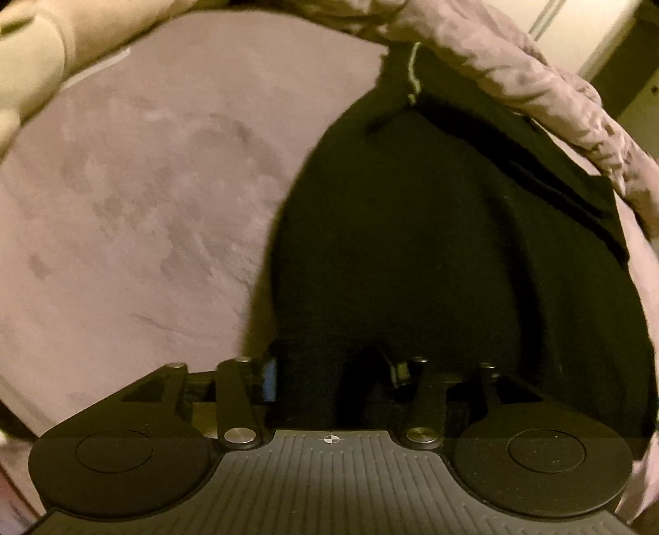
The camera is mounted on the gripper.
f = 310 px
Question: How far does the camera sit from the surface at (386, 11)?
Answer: Estimated at 0.41 metres.

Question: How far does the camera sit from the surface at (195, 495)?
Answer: Estimated at 0.04 metres.

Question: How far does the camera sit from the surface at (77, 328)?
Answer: Estimated at 0.12 metres.

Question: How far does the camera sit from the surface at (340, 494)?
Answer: Estimated at 0.04 metres.

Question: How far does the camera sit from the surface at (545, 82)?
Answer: Estimated at 0.47 metres.

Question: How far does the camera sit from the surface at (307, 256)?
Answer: Estimated at 0.15 metres.

